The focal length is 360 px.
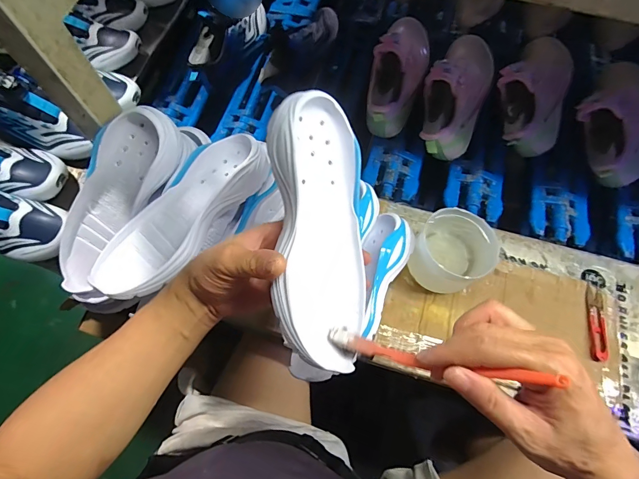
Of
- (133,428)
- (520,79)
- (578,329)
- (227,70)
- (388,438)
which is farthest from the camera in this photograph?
(388,438)

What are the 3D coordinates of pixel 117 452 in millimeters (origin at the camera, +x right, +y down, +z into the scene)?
(-188, 198, 337)

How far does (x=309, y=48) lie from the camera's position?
65.9cm

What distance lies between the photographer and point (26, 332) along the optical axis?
46.21 inches

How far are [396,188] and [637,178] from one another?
390 millimetres

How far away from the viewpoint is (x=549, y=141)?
1.997 feet

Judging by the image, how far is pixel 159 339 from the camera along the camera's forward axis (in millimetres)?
334

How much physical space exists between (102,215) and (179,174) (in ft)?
0.369

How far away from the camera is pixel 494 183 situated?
60.2cm

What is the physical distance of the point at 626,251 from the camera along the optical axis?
1.862 feet

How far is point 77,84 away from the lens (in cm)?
35.8

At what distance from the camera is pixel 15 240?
48.2 centimetres

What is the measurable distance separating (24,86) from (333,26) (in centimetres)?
51.2

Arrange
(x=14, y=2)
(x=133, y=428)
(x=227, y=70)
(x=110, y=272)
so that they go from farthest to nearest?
1. (x=227, y=70)
2. (x=110, y=272)
3. (x=133, y=428)
4. (x=14, y=2)

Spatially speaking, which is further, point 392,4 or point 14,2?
point 392,4

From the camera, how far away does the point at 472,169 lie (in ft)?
2.020

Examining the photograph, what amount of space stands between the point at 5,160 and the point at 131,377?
0.393m

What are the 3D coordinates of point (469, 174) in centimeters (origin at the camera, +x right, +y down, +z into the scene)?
(25.3, -11.0, 61.1)

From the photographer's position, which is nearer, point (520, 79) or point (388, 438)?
point (520, 79)

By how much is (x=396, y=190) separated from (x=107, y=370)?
0.472 metres

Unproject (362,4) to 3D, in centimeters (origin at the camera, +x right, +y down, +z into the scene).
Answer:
(9.0, -48.9, 75.4)

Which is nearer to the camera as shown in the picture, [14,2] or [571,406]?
[571,406]

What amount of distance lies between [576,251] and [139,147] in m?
0.608
